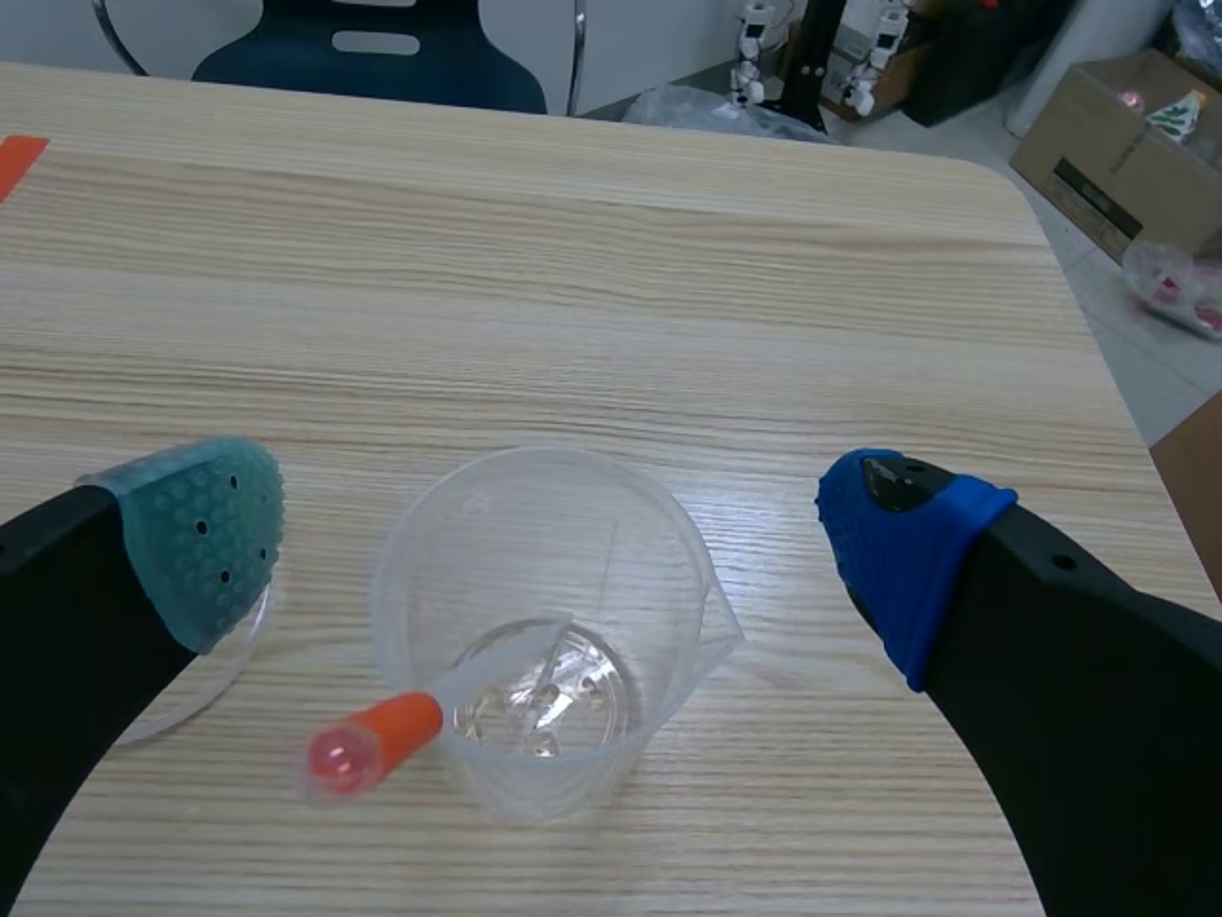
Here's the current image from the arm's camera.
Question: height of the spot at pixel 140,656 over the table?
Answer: 15.3 cm

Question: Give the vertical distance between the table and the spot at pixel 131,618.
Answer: 15.8 cm

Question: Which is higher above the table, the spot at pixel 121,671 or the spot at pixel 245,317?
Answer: the spot at pixel 121,671

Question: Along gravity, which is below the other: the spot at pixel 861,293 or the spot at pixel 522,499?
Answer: the spot at pixel 861,293

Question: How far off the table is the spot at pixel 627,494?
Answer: 9.1 cm

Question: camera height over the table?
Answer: 24.8 cm

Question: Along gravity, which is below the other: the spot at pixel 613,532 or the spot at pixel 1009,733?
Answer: the spot at pixel 613,532

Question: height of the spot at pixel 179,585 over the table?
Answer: 15.5 cm

